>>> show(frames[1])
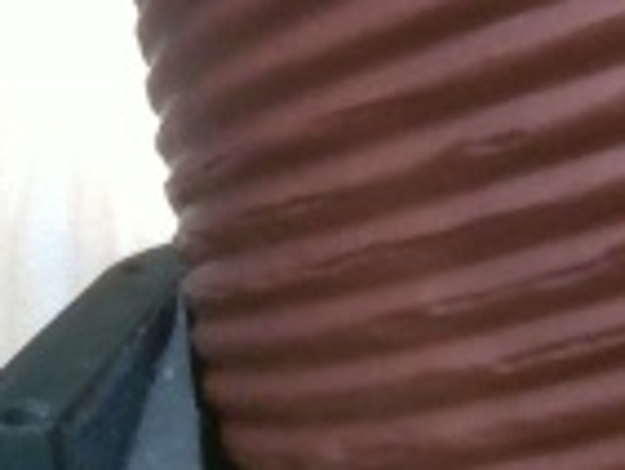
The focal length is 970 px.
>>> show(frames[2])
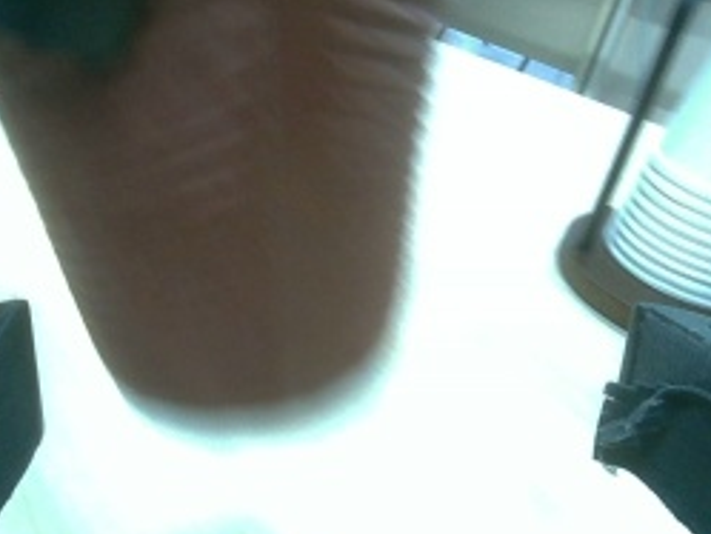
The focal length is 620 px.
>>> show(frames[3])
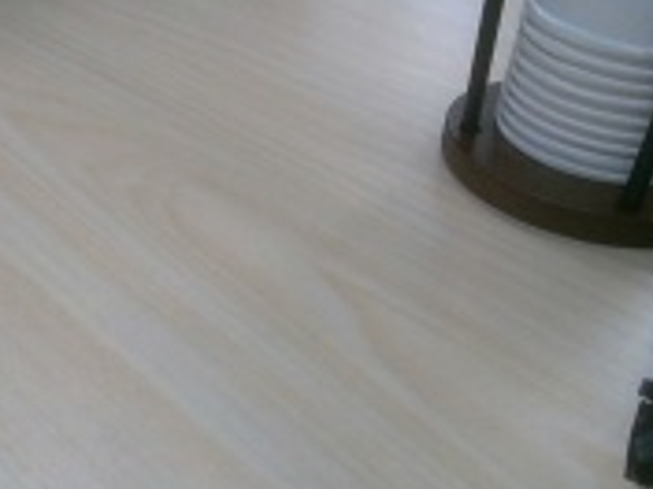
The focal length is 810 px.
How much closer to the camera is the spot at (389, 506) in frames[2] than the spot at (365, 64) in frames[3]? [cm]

20.1 cm

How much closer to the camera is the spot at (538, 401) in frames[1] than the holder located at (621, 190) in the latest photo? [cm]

22.9 cm

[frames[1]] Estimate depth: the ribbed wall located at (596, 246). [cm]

Approximately 5.3 cm

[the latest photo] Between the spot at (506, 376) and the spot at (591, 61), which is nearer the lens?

The spot at (506, 376)

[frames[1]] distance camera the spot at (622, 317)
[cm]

Approximately 5.3 cm

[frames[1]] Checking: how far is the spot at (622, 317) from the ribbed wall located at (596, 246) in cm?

Approximately 0.5 cm

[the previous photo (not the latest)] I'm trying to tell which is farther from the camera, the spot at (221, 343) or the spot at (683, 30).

The spot at (683, 30)

